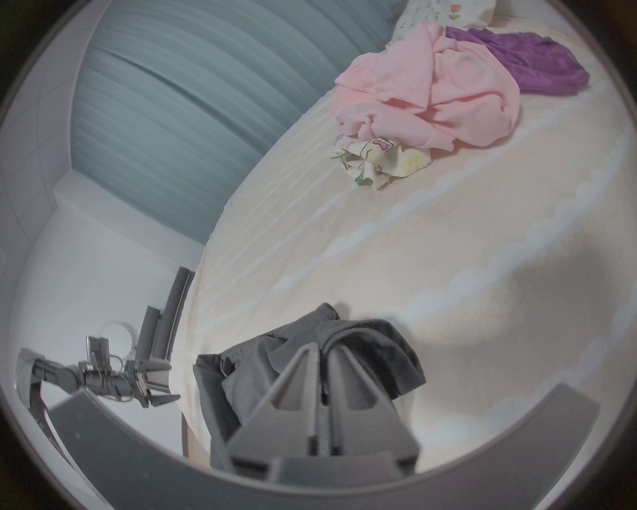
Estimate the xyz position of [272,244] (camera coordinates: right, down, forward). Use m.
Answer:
(-0.078, -0.019, 0.288)

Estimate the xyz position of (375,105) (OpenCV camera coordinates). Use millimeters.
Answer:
(53, -139, 124)

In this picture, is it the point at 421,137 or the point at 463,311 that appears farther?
the point at 421,137

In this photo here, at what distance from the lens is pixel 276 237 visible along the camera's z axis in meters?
0.29

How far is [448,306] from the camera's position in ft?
0.28

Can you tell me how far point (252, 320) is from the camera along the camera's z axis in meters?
0.23

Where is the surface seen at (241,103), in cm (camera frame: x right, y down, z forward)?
(-59.0, -117.6, 98.8)

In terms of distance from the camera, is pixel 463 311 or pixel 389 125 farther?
pixel 389 125

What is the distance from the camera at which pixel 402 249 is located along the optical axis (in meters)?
0.12

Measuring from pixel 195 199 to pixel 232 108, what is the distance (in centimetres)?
111.6

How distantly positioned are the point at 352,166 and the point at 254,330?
0.825 ft

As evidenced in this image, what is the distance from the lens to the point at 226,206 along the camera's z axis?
1.26m

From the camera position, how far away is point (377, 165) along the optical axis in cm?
14.1

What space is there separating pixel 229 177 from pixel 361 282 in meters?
1.85

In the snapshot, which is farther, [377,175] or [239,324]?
[239,324]

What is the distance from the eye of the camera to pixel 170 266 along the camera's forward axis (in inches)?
73.86

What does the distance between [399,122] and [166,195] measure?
8.011 ft

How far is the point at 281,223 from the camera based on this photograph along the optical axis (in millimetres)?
298

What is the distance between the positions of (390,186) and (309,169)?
216mm

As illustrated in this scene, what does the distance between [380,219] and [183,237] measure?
279.1 cm

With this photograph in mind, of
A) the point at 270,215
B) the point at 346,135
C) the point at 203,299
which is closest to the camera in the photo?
the point at 346,135

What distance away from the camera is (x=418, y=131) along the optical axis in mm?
111

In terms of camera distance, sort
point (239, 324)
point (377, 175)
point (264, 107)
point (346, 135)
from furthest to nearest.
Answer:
point (264, 107)
point (239, 324)
point (346, 135)
point (377, 175)
